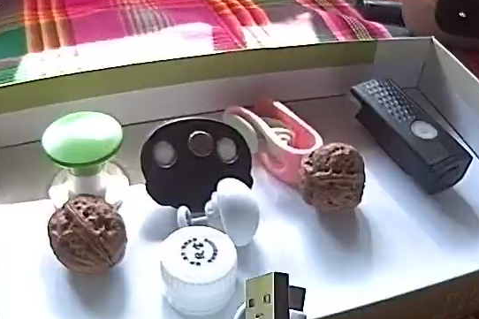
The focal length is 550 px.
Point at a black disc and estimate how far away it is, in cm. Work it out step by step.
Pixel: (193, 155)
Edge pixels: (144, 186), (244, 137)
Size in the image = √((244 − 144)² + (186 − 137)²) = 111 px
Actual size ≈ 4.7 cm
Distance from the camera = focal length × actual size ÷ size in the image = 550 × 4.7 ÷ 111 = 23.3 cm
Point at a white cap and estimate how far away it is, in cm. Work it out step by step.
Pixel: (200, 273)
Edge pixels: (161, 273), (238, 273)
Size in the image = 238 − 161 = 77 px
Actual size ≈ 2.6 cm
Distance from the camera = focal length × actual size ÷ size in the image = 550 × 2.6 ÷ 77 = 18.6 cm
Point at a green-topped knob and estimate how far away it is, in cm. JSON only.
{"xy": [82, 140], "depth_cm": 20.4}
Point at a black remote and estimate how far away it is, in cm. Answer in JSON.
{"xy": [412, 133], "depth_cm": 24.3}
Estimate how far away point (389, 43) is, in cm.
27.9
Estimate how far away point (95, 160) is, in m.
0.197
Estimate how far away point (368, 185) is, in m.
0.247
